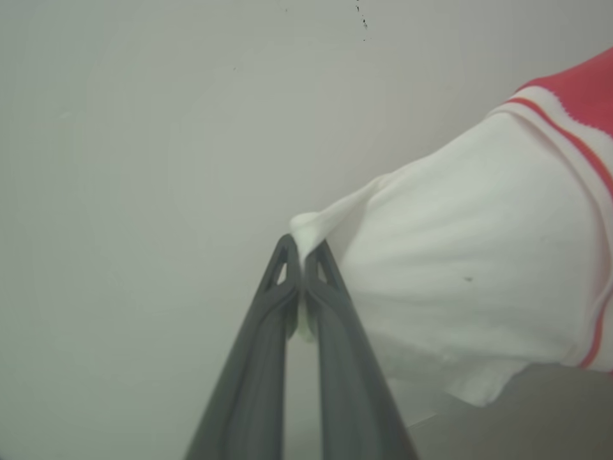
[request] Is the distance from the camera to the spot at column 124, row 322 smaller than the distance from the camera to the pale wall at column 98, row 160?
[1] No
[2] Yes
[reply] [1]
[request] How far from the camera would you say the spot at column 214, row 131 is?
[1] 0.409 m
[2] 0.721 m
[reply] [1]
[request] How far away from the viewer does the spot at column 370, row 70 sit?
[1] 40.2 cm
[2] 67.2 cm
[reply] [1]
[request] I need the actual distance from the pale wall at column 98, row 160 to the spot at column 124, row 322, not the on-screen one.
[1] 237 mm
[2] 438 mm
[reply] [1]
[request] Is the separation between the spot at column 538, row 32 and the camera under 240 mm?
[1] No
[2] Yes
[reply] [1]
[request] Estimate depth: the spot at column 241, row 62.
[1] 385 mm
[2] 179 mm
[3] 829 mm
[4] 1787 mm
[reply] [1]
